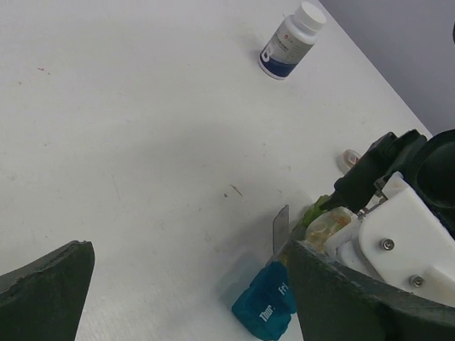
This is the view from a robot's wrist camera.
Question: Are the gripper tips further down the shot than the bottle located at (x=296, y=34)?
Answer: Yes

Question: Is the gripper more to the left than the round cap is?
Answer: Yes

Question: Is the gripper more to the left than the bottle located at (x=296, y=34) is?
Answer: Yes

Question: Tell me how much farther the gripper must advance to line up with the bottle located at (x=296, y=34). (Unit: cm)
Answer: 35.4

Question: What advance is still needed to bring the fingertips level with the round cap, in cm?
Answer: 35.9

